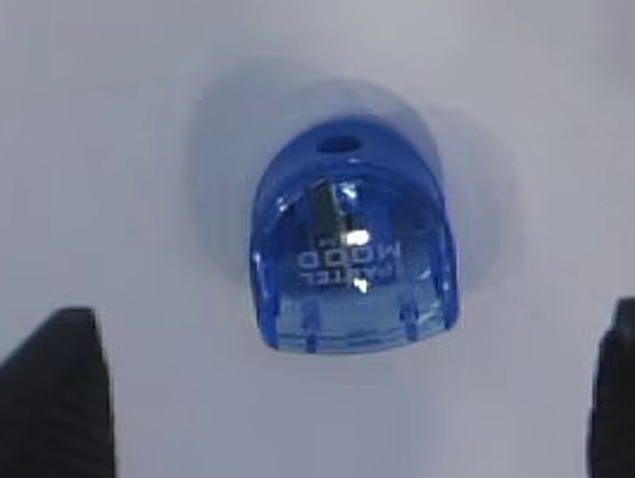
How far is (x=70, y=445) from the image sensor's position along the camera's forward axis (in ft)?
0.35

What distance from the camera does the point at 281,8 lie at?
20.0 cm

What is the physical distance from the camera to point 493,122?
209 mm

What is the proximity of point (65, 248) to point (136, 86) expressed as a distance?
35 millimetres

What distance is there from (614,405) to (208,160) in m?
0.12

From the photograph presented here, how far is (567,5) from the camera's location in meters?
0.20

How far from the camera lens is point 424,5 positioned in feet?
0.66

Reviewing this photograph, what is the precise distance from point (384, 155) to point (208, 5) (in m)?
0.04

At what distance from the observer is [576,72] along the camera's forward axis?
0.673 ft

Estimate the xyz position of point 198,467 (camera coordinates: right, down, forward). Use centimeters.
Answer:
(-2.4, 4.5, 24.2)

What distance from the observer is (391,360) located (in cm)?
23.1

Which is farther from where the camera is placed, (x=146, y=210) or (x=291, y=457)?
(x=291, y=457)

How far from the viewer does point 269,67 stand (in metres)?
0.20

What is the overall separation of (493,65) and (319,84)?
0.03 meters

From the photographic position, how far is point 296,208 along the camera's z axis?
0.647 feet

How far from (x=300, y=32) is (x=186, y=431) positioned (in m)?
0.09

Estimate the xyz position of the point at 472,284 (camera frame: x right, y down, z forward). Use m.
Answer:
(0.029, 0.009, 0.224)

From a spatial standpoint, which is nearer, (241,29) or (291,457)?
(241,29)

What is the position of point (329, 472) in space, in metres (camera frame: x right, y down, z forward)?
(0.003, 0.046, 0.243)
